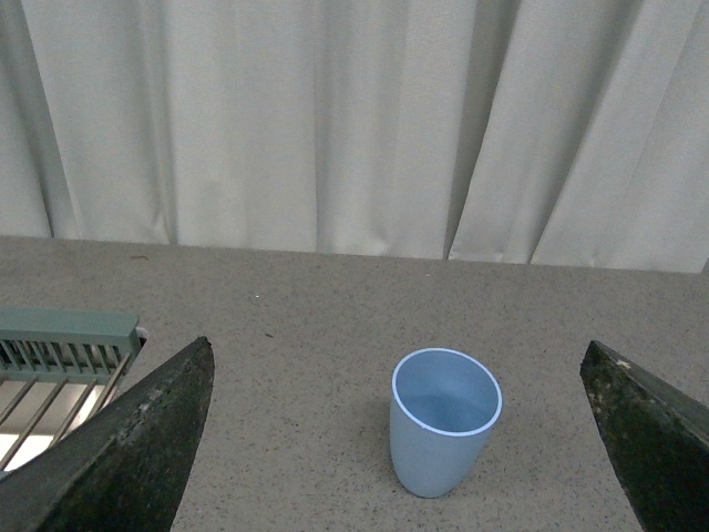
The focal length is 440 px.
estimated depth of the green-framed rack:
483 millimetres.
